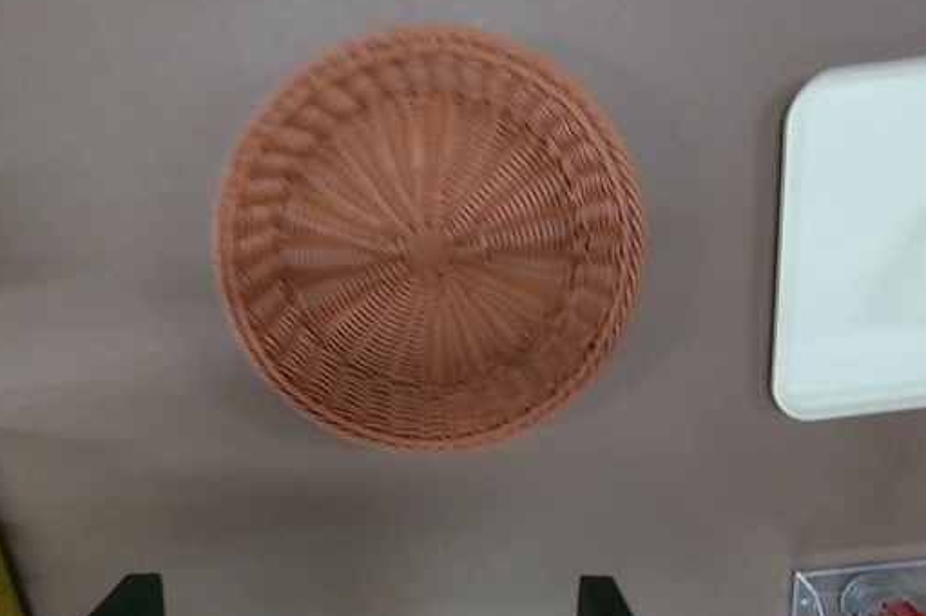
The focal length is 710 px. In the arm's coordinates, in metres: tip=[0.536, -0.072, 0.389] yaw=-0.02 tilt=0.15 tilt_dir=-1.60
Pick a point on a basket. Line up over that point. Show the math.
Basket: at (428, 234)
Where the gripper would land: (409, 272)
Offset right in the picture ≈ 0.014 m
Offset up in the picture ≈ 0.028 m
Picture right, in the arm's axes = (cos(yaw), sin(yaw)) = (cos(-0.02), sin(-0.02)) = (1.000, -0.020)
Picture up, in the arm's axes = (-sin(yaw), cos(yaw)) = (0.020, 1.000)
Move = offset right × picture right + offset up × picture up = 0.014 × (1.000, -0.020) + 0.028 × (0.020, 1.000) = (0.015, 0.028) m
Goal = tip + move = (0.536, -0.072) + (0.015, 0.028) = (0.551, -0.044) m
Distance to move = √(0.015² + 0.028²) = 0.032 m
Lined up already (within 0.02 m)? 0.032 ≥ 0.02, so no
